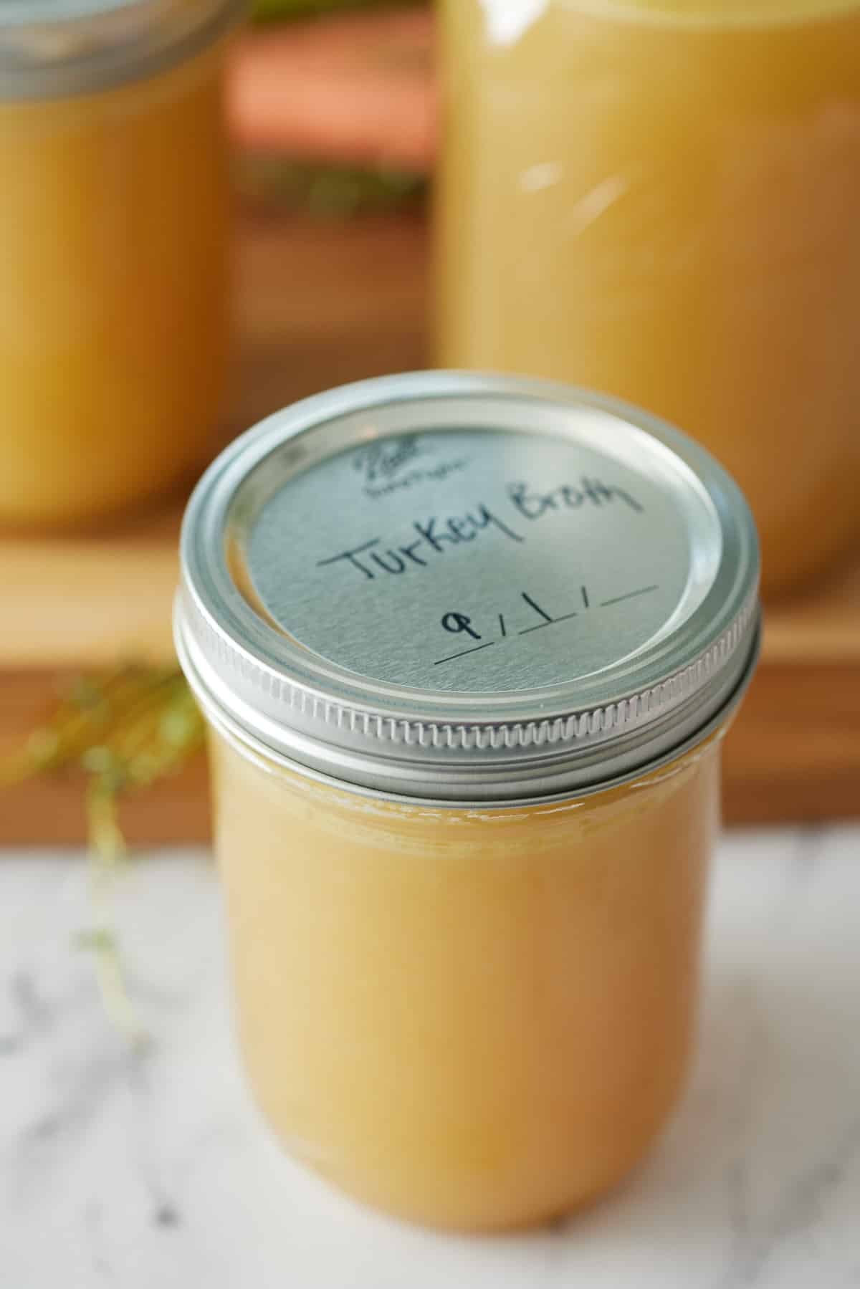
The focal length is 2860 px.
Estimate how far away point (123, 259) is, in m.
0.569
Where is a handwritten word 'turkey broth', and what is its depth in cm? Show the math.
Location: (477, 525)
Edges: (317, 566), (624, 489)
Apparent size = √((624 − 317)² + (566 − 489)²) = 317 px
Actual size ≈ 5.2 cm
Depth = focal length × actual size ÷ apparent size = 2860 × 5.2 ÷ 317 = 46.9 cm
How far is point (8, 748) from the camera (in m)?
0.578
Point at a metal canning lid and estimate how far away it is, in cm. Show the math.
Location: (464, 590)
Edges: (185, 584), (753, 595)
Apparent size = √((753 − 185)² + (595 − 584)²) = 568 px
Actual size ≈ 9.1 cm
Depth = focal length × actual size ÷ apparent size = 2860 × 9.1 ÷ 568 = 45.8 cm
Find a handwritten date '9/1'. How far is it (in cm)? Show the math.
Location: (506, 629)
Edges: (436, 660), (658, 588)
Apparent size = √((658 − 436)² + (660 − 588)²) = 233 px
Actual size ≈ 3.7 cm
Depth = focal length × actual size ÷ apparent size = 2860 × 3.7 ÷ 233 = 45.4 cm
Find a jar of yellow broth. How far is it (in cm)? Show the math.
Location: (466, 779)
Edges: (466, 379), (466, 1224)
Apparent size = 1224 − 379 = 845 px
Actual size ≈ 13.7 cm
Depth = focal length × actual size ÷ apparent size = 2860 × 13.7 ÷ 845 = 46.4 cm
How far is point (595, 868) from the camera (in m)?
0.452
